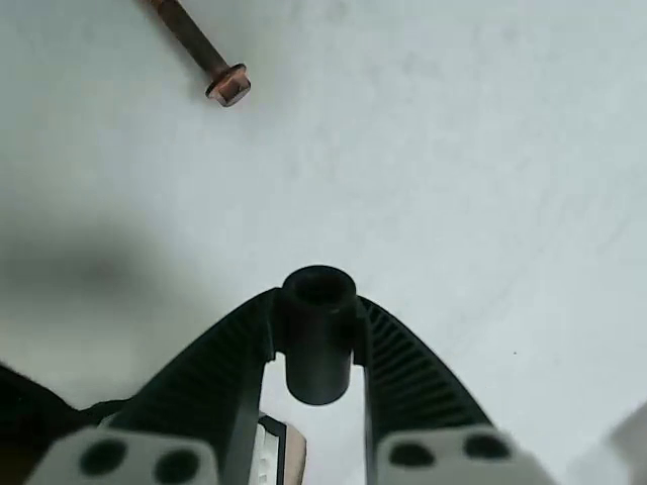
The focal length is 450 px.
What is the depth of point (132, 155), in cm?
21.0
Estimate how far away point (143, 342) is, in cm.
23.6
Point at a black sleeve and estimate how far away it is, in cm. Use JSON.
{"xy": [318, 345], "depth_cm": 12.3}
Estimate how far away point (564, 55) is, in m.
0.205
